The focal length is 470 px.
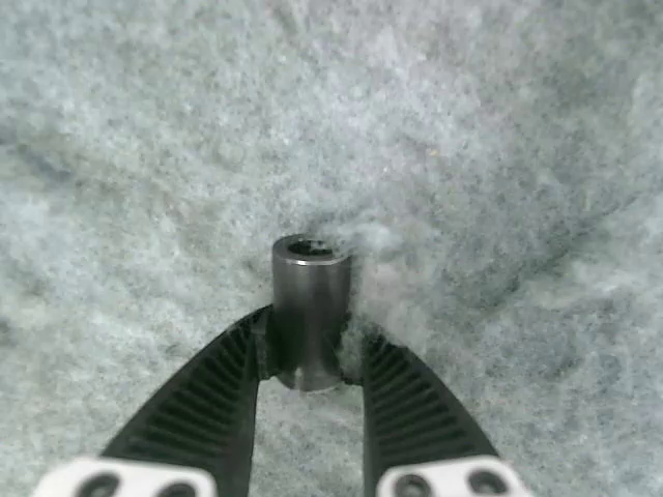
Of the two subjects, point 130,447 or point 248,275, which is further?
point 248,275

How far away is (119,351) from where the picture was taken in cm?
12.2

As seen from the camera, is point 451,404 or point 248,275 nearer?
point 451,404

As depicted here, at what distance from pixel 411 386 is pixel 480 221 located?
0.049 meters

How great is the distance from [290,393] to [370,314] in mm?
31

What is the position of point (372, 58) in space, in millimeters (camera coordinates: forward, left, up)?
(114, -8, 46)

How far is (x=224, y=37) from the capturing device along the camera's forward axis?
11.0 cm

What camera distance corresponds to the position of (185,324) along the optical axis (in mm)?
122

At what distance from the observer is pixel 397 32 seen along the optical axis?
0.370 ft

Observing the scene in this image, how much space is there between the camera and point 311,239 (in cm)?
11.8

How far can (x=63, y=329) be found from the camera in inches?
4.70

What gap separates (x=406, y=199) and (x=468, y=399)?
6.1 centimetres

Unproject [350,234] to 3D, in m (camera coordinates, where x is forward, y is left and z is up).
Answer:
(0.122, -0.003, 0.004)

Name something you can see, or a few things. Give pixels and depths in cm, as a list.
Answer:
- dark sleeve (311,294): 10.8 cm

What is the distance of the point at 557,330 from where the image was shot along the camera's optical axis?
132 mm

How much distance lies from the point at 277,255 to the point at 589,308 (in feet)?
0.293

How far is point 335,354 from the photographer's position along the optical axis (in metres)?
0.116
